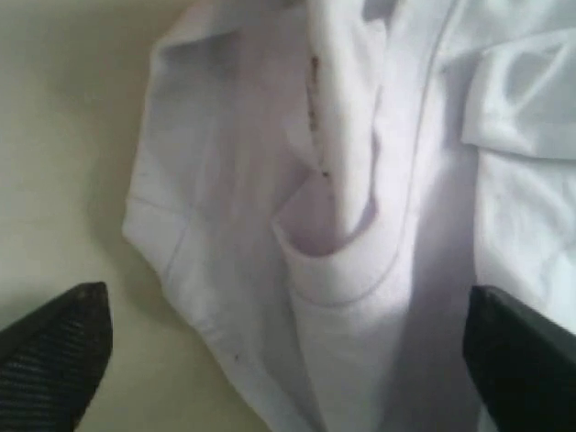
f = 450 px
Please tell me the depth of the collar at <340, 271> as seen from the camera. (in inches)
4.3 inches
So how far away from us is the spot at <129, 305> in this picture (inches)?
5.4 inches
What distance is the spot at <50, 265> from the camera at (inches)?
5.2 inches
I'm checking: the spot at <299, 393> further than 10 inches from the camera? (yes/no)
no
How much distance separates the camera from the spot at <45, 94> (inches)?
4.9 inches
